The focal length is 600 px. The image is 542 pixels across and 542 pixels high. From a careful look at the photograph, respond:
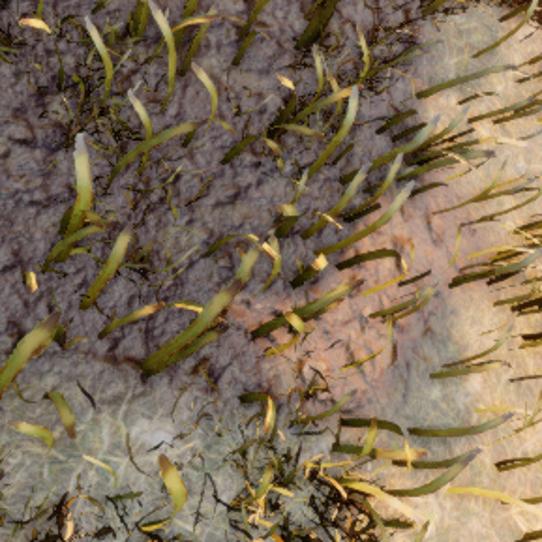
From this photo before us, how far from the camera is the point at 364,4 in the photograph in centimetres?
602

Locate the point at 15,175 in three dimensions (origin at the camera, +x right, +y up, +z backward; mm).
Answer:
(-1617, 655, -4181)

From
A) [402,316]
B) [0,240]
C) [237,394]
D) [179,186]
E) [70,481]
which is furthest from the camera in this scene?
[402,316]

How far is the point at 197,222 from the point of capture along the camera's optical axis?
14.9 feet

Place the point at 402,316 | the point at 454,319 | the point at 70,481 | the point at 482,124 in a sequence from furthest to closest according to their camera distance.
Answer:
the point at 482,124, the point at 454,319, the point at 402,316, the point at 70,481

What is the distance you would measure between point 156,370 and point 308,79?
2.98 m

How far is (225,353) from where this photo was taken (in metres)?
4.32

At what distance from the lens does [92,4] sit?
4.79m

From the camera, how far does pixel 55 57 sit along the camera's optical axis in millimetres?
4535

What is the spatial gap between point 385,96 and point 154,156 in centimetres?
254

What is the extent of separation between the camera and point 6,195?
13.5 feet

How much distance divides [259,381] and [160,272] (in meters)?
1.01

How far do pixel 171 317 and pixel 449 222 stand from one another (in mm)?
3208

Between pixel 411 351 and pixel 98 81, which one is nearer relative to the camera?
pixel 98 81

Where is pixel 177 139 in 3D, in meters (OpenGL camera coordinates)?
(-0.70, 1.03, -4.70)

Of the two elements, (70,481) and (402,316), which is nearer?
(70,481)

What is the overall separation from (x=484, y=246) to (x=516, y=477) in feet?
7.62

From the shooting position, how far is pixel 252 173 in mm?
4871

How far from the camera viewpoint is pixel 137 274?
4261 mm

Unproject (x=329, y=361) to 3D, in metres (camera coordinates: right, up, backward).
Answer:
(0.47, -0.66, -4.69)

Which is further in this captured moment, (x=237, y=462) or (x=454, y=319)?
(x=454, y=319)

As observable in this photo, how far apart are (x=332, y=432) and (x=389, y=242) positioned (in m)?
1.76

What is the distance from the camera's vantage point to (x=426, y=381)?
5283 mm
